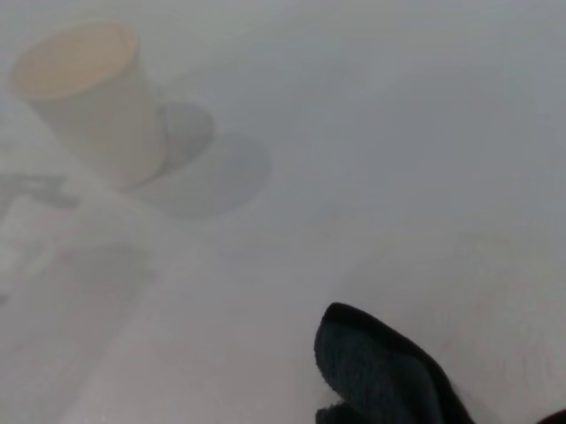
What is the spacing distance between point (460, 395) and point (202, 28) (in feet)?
1.184

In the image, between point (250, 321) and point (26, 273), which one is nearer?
point (250, 321)

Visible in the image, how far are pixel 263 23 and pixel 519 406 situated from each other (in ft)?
1.143

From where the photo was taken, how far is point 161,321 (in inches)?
11.17

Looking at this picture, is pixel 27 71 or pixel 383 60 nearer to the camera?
pixel 27 71

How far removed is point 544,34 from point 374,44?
0.387 feet

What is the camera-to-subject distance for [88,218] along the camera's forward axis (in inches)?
13.41

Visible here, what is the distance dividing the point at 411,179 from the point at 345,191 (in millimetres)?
39

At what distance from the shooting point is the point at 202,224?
0.322 metres

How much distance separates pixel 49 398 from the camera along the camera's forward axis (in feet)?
0.874

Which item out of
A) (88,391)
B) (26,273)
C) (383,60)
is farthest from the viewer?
(383,60)

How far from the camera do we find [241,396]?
0.250m

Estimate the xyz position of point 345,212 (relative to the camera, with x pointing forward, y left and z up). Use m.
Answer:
(0.310, -0.033, 0.001)

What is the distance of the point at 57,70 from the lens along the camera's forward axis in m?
0.316

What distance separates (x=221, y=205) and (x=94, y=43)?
12.1 centimetres

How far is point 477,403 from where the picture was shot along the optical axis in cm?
23.1

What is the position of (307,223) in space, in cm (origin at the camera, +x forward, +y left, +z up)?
(30.9, -1.1, -0.6)

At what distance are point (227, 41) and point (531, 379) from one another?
33.6cm

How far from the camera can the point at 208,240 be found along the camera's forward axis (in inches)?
12.36

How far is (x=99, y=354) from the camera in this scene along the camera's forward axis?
27.8 centimetres

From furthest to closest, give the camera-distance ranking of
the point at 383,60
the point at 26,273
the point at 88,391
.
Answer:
the point at 383,60, the point at 26,273, the point at 88,391

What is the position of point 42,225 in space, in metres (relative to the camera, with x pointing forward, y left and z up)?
(0.343, 0.157, -0.008)
